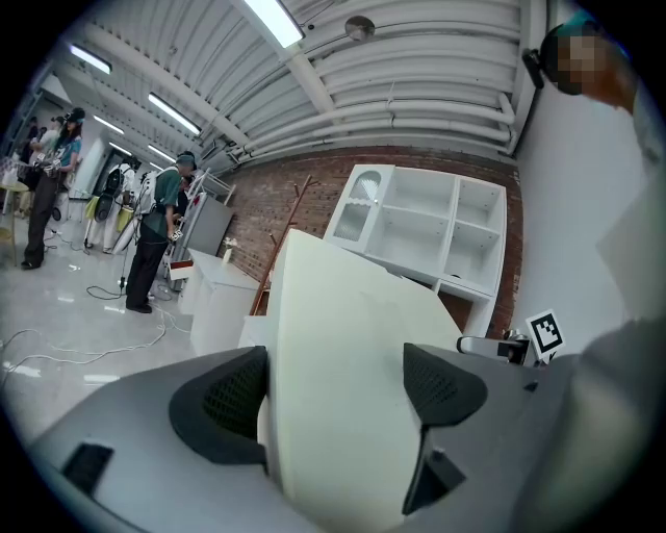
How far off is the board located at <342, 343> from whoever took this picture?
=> 0.085 m.
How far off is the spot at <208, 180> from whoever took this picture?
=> 2.170 m.
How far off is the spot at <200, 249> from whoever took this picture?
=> 1.902 m.
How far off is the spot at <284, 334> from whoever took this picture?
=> 0.071 m.
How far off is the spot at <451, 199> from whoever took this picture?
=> 0.790 m.
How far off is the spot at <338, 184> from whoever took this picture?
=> 1.488 m.
